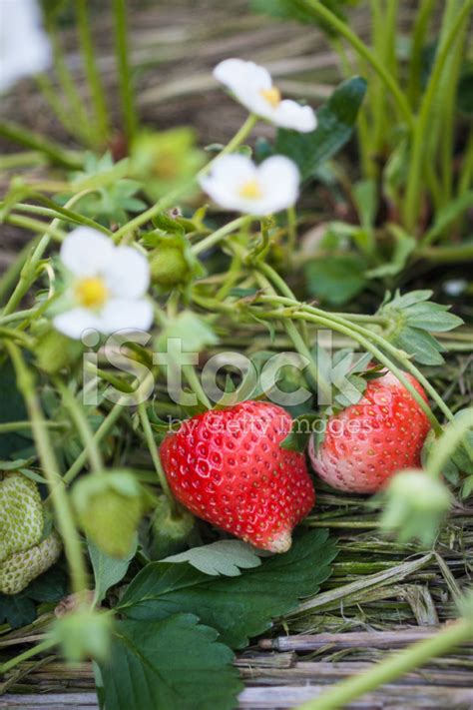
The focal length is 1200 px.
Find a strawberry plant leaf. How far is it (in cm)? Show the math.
Position in the image: (234, 594)
Endpoints: (118, 610), (329, 572)
Size in the image = √((329 - 118)² + (610 - 572)²) = 214 px
Actual size ≈ 5.8 cm
Depth = focal length · actual size / size in the image = 1200 · 5.8 / 214 = 32.5 cm
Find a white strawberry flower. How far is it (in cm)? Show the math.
Position in the image: (103, 286)
Endpoints: (83, 227), (118, 330)
Size in the image = √((118 - 83)² + (330 - 227)²) = 109 px
Actual size ≈ 2.4 cm
Depth = focal length · actual size / size in the image = 1200 · 2.4 / 109 = 26.4 cm
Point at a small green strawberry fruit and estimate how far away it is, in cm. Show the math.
Position in the image: (109, 509)
Endpoints: (103, 473), (118, 557)
Size in the image = √((118 - 103)² + (557 - 473)²) = 85 px
Actual size ≈ 1.8 cm
Depth = focal length · actual size / size in the image = 1200 · 1.8 / 85 = 25.4 cm
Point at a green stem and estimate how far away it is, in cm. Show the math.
Position in the image: (50, 470)
Endpoints: (10, 343), (84, 588)
Size in the image = √((84 - 10)² + (588 - 343)²) = 256 px
Actual size ≈ 5.6 cm
Depth = focal length · actual size / size in the image = 1200 · 5.6 / 256 = 26.2 cm
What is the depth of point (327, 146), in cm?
40.7
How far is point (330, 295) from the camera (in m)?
0.426
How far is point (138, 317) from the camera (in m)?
0.256
